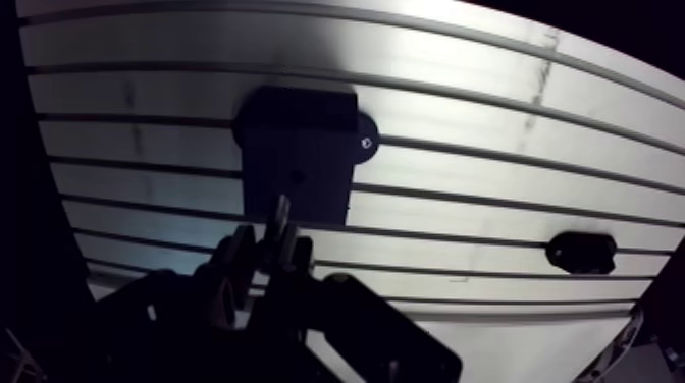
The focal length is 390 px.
- What's the 3D distance the spot at (478, 296) to the spot at (523, 206)?
- roughly 13.5 centimeters
- What's the straight distance from the spot at (517, 73) over to the spot at (167, 220)?
- roughly 35.5 centimeters
- Distance from camera to the spot at (478, 296): does it exceed 77 centimeters?
- nope
- whats closer to the camera the spot at (37, 34) or the spot at (167, 220)
- the spot at (37, 34)
- The spot at (453, 299) is further than the spot at (517, 73) by how much?
- roughly 16.6 centimeters
- Give the depth of the spot at (567, 296) relative to the camera.
- roughly 44.5 centimeters
- What's the camera depth reading for the spot at (523, 206)?
- roughly 36.1 centimeters
